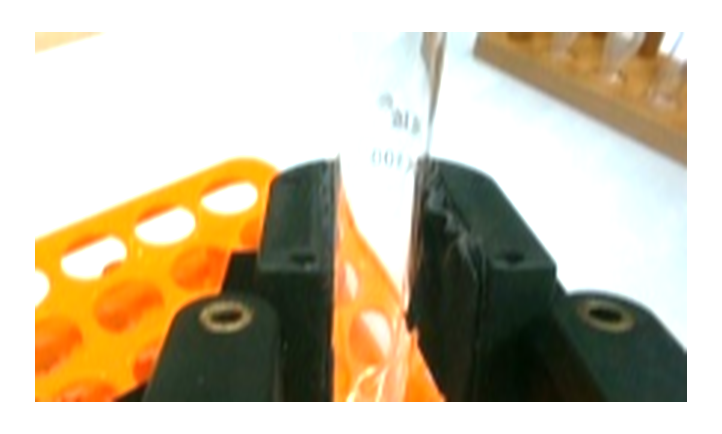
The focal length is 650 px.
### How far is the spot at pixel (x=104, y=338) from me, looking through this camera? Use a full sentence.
The range from the camera to the spot at pixel (x=104, y=338) is 16 cm.

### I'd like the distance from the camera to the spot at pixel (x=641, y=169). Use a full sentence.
In this image, the depth of the spot at pixel (x=641, y=169) is roughly 31 cm.

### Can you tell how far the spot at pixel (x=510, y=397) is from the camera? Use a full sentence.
The range from the camera to the spot at pixel (x=510, y=397) is 8 cm.

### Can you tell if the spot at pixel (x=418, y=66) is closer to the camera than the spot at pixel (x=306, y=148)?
Yes

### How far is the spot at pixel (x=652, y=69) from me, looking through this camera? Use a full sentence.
The distance between the lens and the spot at pixel (x=652, y=69) is 35 cm.

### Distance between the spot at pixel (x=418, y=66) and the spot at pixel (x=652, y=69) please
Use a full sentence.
The distance from the spot at pixel (x=418, y=66) to the spot at pixel (x=652, y=69) is 33 cm.

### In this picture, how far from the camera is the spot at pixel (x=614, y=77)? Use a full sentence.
The camera sees the spot at pixel (x=614, y=77) at a depth of 34 cm.

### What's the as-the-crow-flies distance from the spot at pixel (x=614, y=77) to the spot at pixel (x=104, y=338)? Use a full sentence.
The direct distance between the spot at pixel (x=614, y=77) and the spot at pixel (x=104, y=338) works out to 29 cm.

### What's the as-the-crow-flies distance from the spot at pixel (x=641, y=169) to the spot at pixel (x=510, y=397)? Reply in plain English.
Straight-line distance, the spot at pixel (x=641, y=169) to the spot at pixel (x=510, y=397): 25 cm.

